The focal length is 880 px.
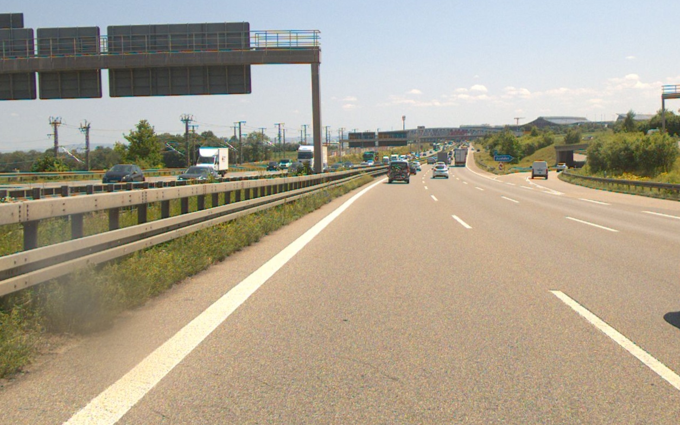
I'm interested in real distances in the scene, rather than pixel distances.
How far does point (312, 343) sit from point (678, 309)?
14.3 ft

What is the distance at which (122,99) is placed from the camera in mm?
56272

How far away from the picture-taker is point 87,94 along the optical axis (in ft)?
186

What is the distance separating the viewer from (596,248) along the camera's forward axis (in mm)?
17124

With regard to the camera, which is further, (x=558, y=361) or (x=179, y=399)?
(x=558, y=361)

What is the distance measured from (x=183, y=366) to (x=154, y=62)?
49.5 meters

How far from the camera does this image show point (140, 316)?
9244mm

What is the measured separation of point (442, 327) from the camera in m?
8.67

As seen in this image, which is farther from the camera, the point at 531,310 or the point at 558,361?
the point at 531,310

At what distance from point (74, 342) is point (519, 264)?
27.3ft

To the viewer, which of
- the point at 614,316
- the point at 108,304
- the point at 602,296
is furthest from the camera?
the point at 602,296

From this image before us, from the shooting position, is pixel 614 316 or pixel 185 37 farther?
pixel 185 37

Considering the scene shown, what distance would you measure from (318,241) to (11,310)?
11.0 meters

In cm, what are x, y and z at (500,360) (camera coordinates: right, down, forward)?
(131, 114, 713)

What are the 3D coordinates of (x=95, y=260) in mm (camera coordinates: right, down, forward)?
(-2574, 481, 9518)

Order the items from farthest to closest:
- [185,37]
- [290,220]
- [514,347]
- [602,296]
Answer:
[185,37]
[290,220]
[602,296]
[514,347]

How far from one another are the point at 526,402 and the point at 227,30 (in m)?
51.6

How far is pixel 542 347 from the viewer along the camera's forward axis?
7592 mm

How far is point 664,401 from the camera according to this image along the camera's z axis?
5868 millimetres

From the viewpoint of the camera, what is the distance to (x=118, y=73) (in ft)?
185

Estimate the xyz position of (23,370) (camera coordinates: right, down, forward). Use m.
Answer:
(-2.27, 1.08, 6.58)

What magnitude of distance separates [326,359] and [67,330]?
239 centimetres

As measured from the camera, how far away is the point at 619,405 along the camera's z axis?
5.77 m
